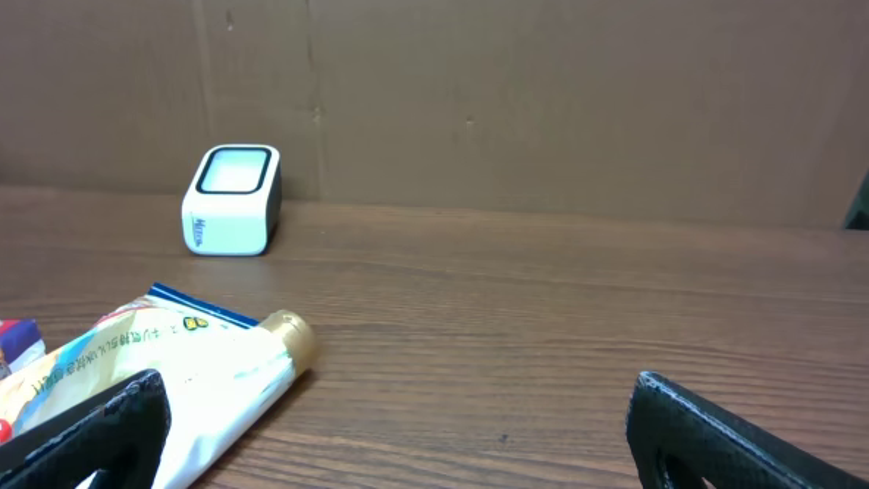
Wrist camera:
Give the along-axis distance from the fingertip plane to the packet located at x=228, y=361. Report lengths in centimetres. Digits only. 16.6
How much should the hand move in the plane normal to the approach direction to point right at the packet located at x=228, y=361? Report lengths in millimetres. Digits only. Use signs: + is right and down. -107, 135
